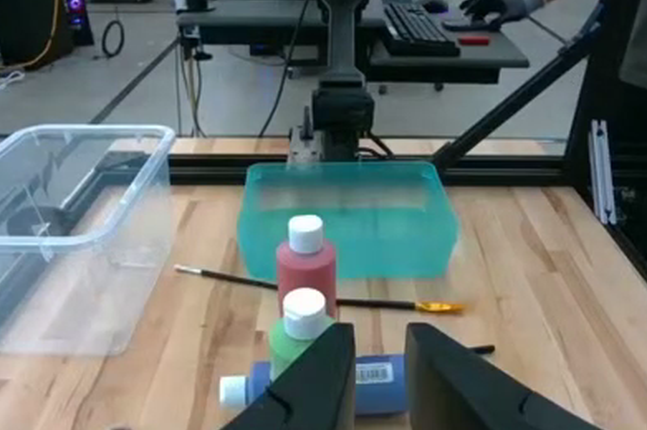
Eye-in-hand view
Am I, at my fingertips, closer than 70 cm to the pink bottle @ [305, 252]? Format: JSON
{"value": true}
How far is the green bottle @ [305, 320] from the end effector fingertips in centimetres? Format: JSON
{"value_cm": 22.7}
